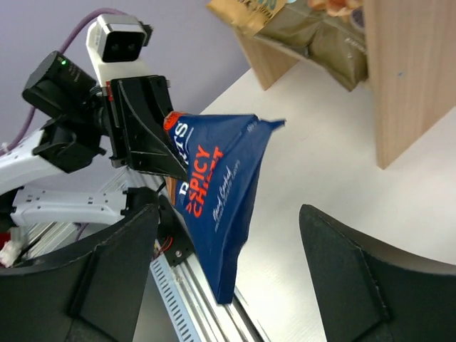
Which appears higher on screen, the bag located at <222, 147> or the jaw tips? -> the bag located at <222, 147>
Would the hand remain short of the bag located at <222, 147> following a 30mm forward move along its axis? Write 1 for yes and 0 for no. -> 1
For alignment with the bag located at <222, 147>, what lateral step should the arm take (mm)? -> left 4
